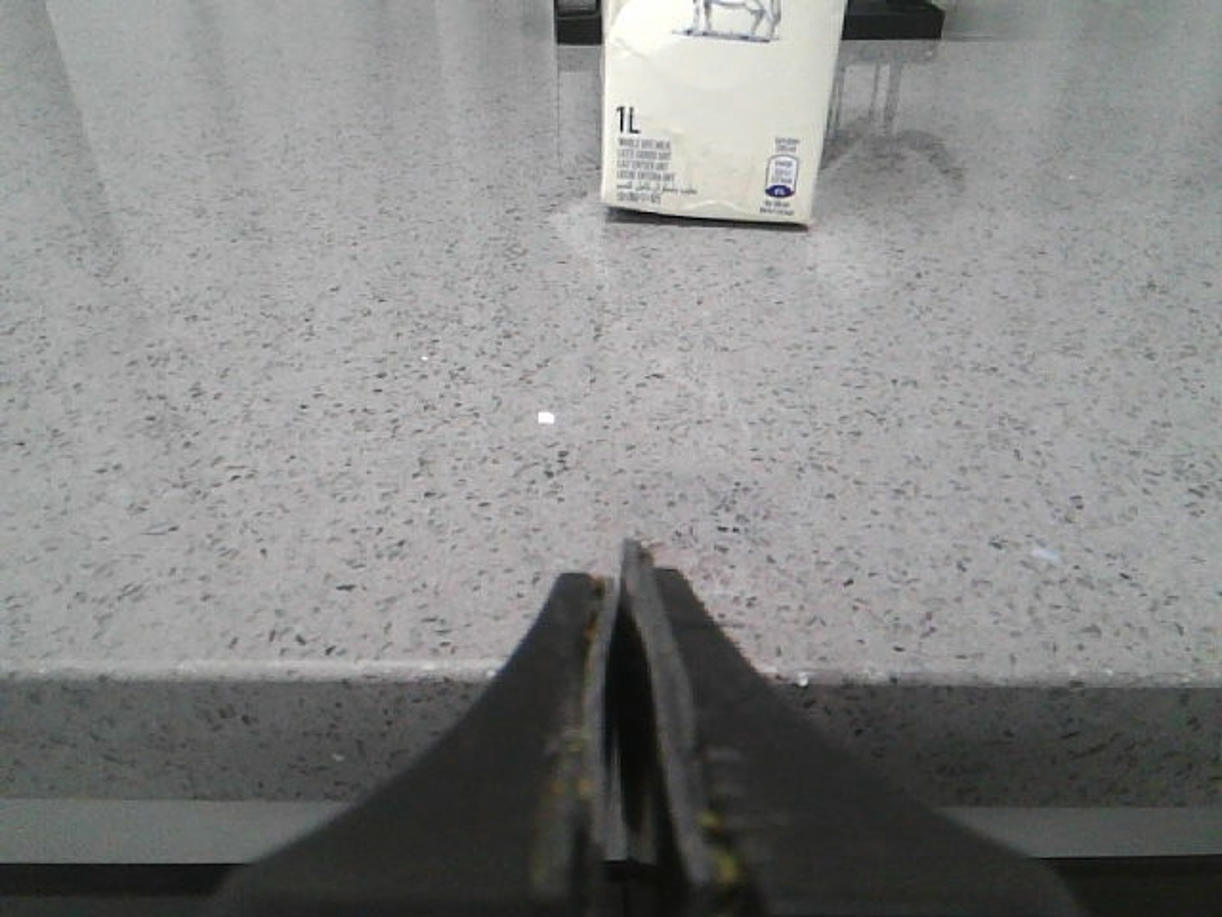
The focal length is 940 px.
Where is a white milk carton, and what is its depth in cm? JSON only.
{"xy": [715, 85], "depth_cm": 29.7}
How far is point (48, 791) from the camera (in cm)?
17.8
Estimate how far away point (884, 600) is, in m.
0.178
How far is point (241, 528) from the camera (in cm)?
19.6
